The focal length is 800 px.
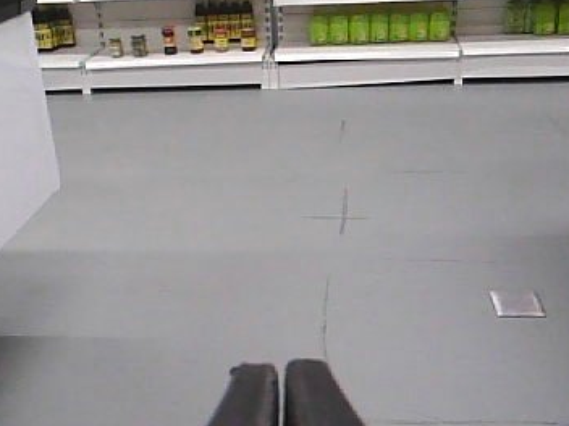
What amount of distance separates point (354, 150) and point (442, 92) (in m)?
0.896

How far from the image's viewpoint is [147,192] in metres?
2.778

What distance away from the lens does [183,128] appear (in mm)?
3467

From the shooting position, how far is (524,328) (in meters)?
1.889

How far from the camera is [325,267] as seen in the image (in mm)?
2211

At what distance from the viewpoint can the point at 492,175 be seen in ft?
9.178

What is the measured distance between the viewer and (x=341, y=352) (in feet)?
6.005

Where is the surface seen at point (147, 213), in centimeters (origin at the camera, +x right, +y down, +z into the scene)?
(-44.9, 0.3, 261.4)

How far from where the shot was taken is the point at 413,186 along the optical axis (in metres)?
2.735

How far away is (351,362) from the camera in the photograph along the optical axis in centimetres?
178.9

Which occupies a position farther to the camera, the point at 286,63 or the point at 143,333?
the point at 286,63

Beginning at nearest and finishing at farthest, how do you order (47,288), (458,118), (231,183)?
(47,288) → (231,183) → (458,118)

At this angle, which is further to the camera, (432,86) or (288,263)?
(432,86)

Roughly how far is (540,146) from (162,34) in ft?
6.463

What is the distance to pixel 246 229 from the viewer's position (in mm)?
2464

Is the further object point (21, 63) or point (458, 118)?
point (458, 118)

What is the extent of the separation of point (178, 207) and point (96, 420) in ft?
3.632

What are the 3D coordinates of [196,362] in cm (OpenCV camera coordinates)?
(-20.0, 34.0, 180.8)

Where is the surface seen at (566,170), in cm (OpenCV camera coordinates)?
(97.6, -14.8, 279.9)

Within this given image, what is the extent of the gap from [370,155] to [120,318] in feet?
4.476

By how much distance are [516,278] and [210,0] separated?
261.2 cm

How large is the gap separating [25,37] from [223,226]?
947 mm

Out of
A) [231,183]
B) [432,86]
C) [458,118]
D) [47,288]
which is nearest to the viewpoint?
[47,288]
